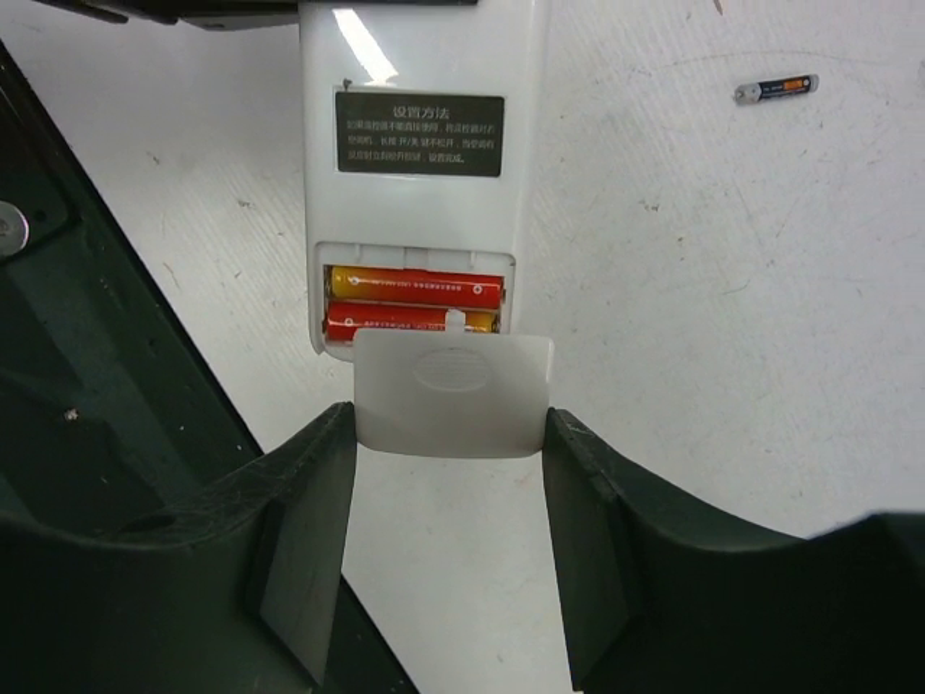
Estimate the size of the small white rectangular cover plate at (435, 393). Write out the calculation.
Real span ≈ 5.0 cm
Edge pixels: (354, 389), (548, 400)
Span in pixels = √((548 − 354)² + (400 − 389)²) = 194 px
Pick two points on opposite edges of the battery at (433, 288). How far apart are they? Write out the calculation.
Real span ≈ 4.3 cm
Edge pixels: (330, 280), (502, 294)
Span in pixels = √((502 − 330)² + (294 − 280)²) = 173 px
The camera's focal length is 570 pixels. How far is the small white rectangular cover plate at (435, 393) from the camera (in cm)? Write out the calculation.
Depth = focal length × real span ÷ span in pixels = 570 × 5.0 ÷ 194 = 14.7 cm
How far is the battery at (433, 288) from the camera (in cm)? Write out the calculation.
Depth = focal length × real span ÷ span in pixels = 570 × 4.3 ÷ 173 = 14.2 cm
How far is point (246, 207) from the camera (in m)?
0.313
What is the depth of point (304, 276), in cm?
32.0
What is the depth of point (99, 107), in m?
0.300
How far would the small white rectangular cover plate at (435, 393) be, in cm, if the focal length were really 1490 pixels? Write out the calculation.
Depth = focal length × real span ÷ span in pixels = 1490 × 5.0 ÷ 194 = 38.4 cm
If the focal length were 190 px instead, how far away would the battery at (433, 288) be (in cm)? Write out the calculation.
Depth = focal length × real span ÷ span in pixels = 190 × 4.3 ÷ 173 = 4.7 cm
